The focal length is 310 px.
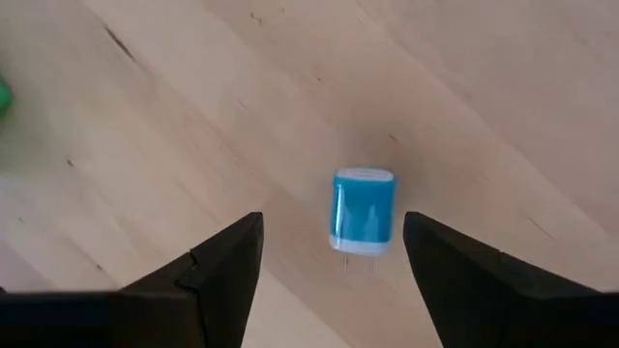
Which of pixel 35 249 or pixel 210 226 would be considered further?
pixel 35 249

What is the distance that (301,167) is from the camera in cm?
16.8

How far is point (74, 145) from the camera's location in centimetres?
20.1

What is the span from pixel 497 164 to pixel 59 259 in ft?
0.956

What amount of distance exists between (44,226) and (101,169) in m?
0.074

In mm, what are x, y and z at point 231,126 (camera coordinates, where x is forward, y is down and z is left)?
(172, -25, 42)

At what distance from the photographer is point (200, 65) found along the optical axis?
6.64 inches

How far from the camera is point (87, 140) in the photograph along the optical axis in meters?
0.198

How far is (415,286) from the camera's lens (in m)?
0.167

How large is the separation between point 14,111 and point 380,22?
0.781 feet

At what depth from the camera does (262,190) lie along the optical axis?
176mm

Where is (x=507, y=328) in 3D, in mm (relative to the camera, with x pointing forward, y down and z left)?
(60, 30, -38)

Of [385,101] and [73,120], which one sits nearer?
[385,101]

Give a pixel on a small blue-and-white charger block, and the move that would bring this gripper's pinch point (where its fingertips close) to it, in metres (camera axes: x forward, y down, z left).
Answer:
(364,211), offset (0.026, -0.002, -0.013)

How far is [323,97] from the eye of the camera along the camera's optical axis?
6.18 inches

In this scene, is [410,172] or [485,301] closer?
[485,301]

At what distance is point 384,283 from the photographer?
171 millimetres

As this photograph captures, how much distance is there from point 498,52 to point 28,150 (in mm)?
285
